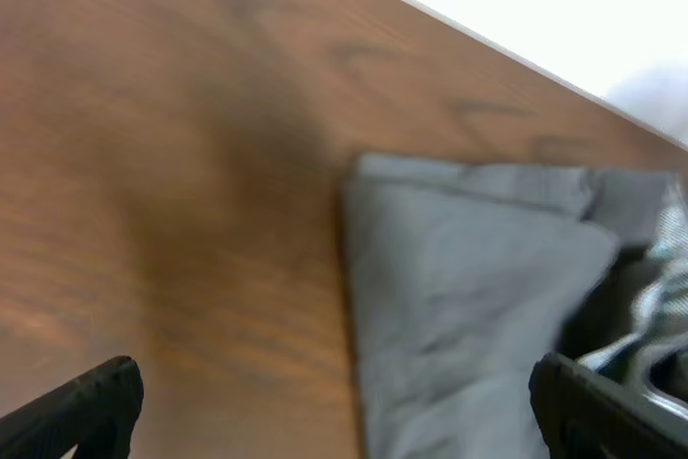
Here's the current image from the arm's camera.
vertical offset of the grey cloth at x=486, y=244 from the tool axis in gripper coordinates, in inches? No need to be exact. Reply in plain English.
Move 2 in down.
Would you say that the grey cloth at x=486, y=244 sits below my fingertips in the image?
No.
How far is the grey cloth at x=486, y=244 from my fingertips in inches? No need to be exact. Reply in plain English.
It's 7 in.
